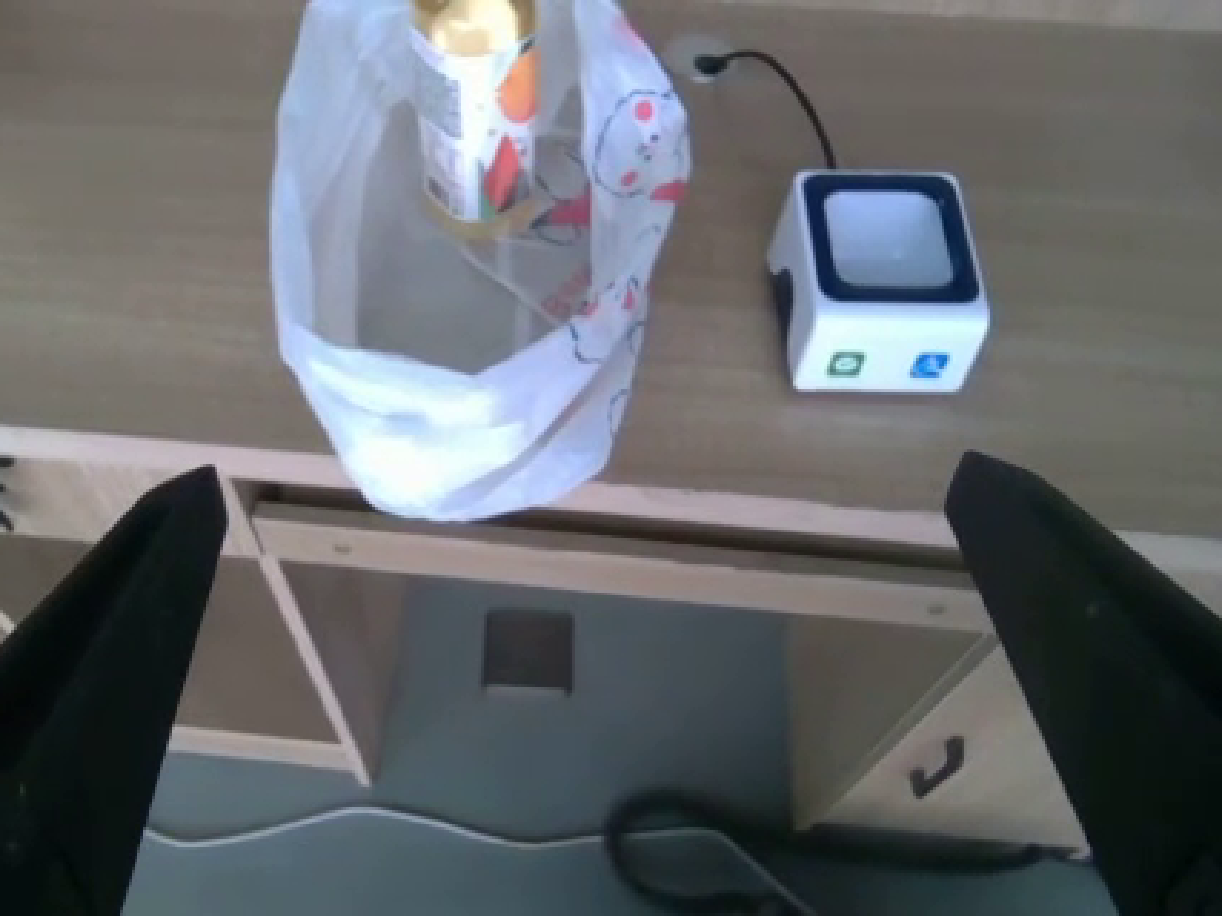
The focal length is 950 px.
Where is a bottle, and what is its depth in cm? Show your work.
Location: (490, 176)
Edges: (419, 118), (533, 118)
Size in pixels = 533 − 419 = 114 px
Physical size ≈ 6.4 cm
Distance from the camera = focal length × physical size ÷ size in pixels = 950 × 6.4 ÷ 114 = 53.3 cm
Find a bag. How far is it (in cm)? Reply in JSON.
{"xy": [459, 344], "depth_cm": 53.3}
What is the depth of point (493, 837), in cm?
109.4
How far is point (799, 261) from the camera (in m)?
0.505
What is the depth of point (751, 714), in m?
1.178
